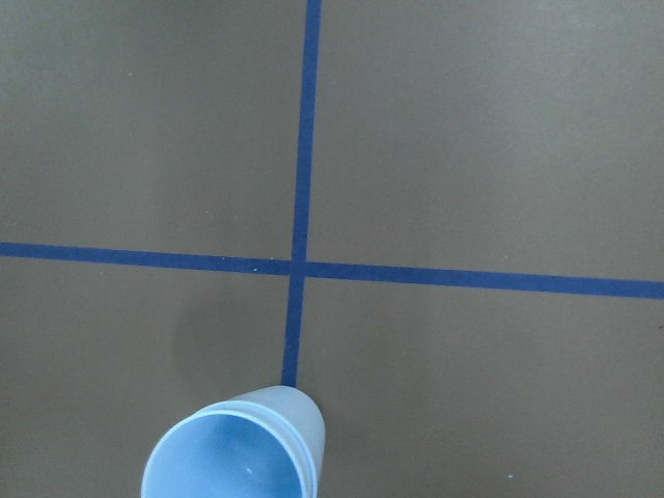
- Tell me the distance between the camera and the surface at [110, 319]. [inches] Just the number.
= 13.4
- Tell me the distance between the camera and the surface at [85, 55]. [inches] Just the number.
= 14.2
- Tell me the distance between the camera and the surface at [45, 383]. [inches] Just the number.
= 13.6
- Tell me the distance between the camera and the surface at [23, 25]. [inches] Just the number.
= 14.6
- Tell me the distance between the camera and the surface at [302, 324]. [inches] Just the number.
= 12.4
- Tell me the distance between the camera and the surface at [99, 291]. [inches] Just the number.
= 13.5
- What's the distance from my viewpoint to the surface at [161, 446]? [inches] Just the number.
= 9.4
